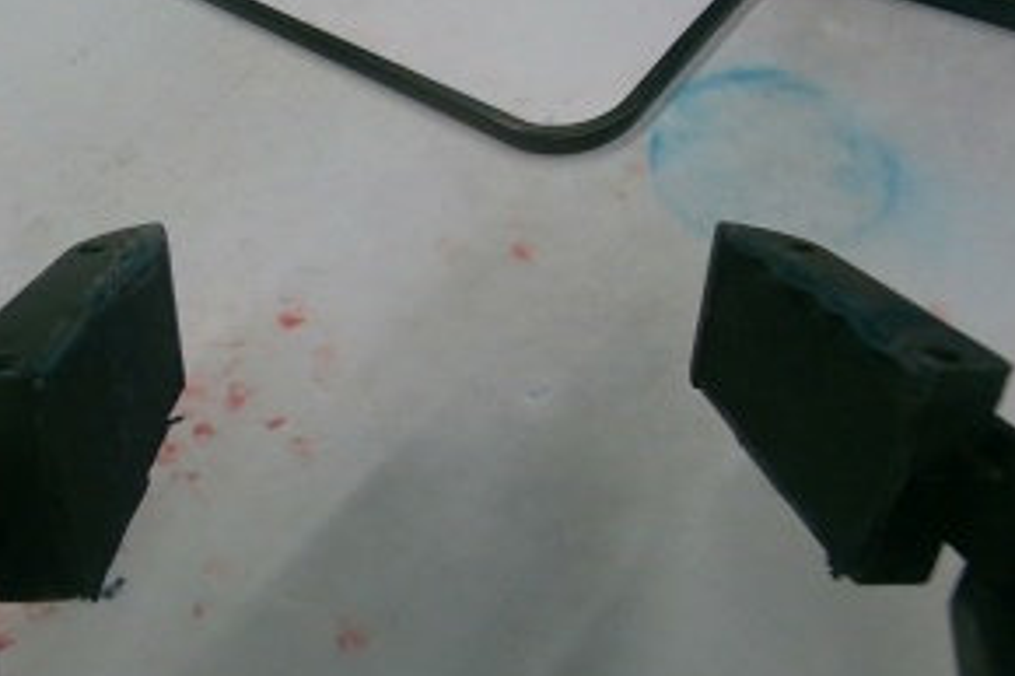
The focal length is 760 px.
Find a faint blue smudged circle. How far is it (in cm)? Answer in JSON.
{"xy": [768, 159], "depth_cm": 14.8}
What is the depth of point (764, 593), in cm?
10.8
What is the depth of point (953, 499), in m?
0.074
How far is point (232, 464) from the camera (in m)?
0.131
